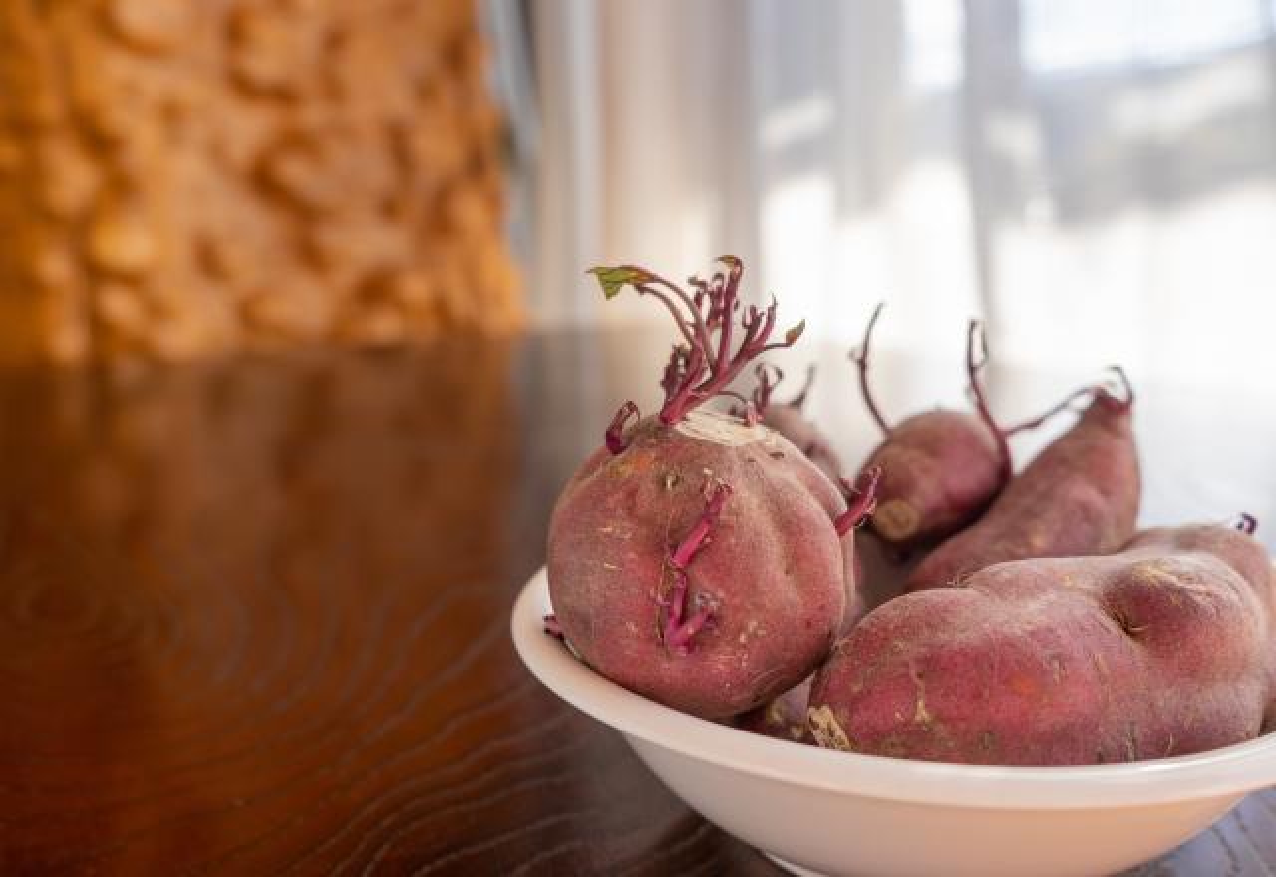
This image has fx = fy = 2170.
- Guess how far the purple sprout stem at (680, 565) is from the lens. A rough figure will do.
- about 0.61 meters
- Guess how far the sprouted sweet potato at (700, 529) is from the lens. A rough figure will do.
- about 0.61 meters
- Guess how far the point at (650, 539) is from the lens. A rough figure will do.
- about 0.63 meters
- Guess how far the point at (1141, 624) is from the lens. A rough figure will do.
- about 0.63 meters
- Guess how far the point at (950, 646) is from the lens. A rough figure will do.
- about 0.61 meters
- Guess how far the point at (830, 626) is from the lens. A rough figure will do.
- about 0.63 meters
